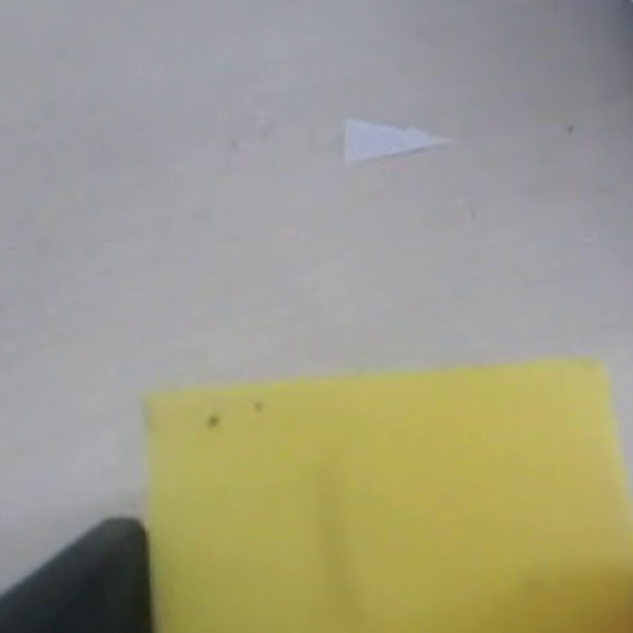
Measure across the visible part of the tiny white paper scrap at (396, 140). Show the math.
Actual span ≈ 2.1 cm
Endpoints: (344, 140), (450, 140)
Span in pixels = 450 - 344 = 106 px
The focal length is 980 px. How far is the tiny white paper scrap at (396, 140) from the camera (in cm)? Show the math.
Depth = focal length * actual span / span in pixels = 980 * 2.1 / 106 = 19.4 cm
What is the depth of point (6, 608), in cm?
9.2
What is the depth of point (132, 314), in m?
0.177
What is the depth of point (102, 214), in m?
0.182
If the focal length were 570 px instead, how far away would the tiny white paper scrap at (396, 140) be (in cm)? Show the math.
Depth = focal length * actual span / span in pixels = 570 * 2.1 / 106 = 11.3 cm
